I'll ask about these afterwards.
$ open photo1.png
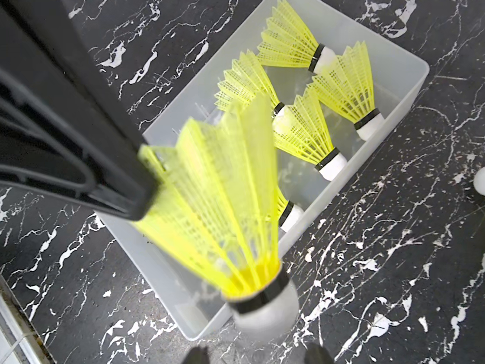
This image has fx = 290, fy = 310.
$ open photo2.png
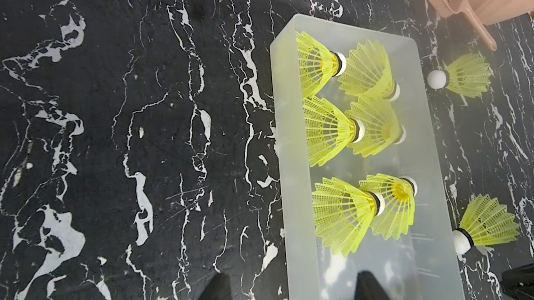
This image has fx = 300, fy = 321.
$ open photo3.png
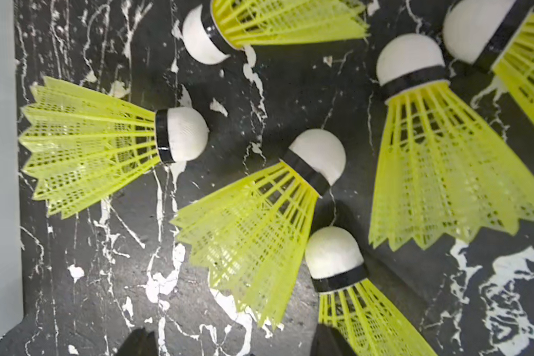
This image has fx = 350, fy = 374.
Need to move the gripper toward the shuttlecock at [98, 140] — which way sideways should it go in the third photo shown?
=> left
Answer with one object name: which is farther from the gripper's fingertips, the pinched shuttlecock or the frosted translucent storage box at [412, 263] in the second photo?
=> frosted translucent storage box
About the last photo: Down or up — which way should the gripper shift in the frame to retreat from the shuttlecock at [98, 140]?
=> down
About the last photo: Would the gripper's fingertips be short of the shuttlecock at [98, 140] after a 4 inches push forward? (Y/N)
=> N
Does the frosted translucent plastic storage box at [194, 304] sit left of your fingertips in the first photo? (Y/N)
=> Y
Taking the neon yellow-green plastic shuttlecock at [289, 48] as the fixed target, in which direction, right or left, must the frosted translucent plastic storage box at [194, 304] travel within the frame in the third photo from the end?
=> right
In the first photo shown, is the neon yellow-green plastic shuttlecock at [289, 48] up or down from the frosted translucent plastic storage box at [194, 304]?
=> up
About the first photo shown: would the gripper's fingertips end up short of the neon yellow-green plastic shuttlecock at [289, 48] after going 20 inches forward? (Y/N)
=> N
